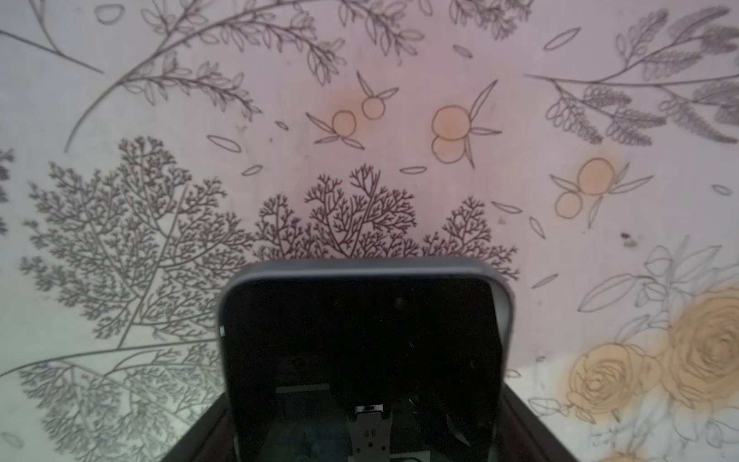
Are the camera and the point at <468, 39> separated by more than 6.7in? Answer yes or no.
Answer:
no
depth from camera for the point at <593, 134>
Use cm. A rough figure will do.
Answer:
~9cm
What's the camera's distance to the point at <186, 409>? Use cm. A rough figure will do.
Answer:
~10cm
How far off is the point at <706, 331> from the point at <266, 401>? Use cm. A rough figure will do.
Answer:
~15cm
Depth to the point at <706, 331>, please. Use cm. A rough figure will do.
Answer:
~11cm
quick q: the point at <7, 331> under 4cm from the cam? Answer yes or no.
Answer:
no
